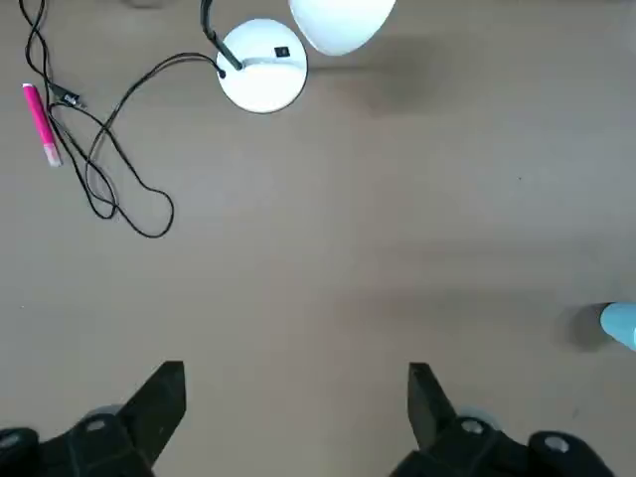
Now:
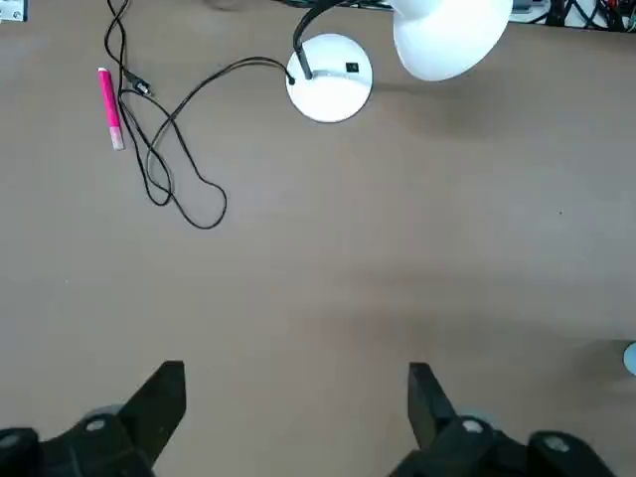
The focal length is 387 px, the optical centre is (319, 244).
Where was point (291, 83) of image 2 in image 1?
[222, 77]
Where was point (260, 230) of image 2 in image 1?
[211, 232]
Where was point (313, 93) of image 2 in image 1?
[247, 84]
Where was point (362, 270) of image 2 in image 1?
[320, 262]
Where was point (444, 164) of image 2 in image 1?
[392, 141]
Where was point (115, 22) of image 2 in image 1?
[34, 33]
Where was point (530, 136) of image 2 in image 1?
[479, 102]
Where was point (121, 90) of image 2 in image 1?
[50, 105]
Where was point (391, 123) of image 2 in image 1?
[332, 105]
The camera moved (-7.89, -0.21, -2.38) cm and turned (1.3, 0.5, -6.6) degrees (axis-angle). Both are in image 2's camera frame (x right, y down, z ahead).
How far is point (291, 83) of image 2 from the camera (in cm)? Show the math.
Match in image 1: (222, 77)
Lens distortion: small
With the camera's turn undone = (222, 77) rotated by (-1.3, -0.5, 6.6) degrees = (239, 77)
Shift in x = 239 - 291 = -52 px
Pixels from centre = 239 - 319 = -80 px
Depth = (focal length * move right - pixels from centre * move ahead) / shift = (387 * (-7.89) - (-80) * (-2.38)) / (-52) = (-3053.43 - 190.4) / (-52) = -3243.83 / (-52) = 62.4 cm
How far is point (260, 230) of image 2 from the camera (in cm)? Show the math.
Match in image 1: (211, 232)
Lens distortion: small
With the camera's turn undone = (211, 232) rotated by (-1.3, -0.5, 6.6) degrees = (209, 228)
Shift in x = 209 - 260 = -51 px
Pixels from centre = 209 - 319 = -110 px
Depth = (focal length * move right - pixels from centre * move ahead) / shift = (387 * (-7.89) - (-110) * (-2.38)) / (-51) = (-3053.43 - 261.8) / (-51) = -3315.23 / (-51) = 65.0 cm
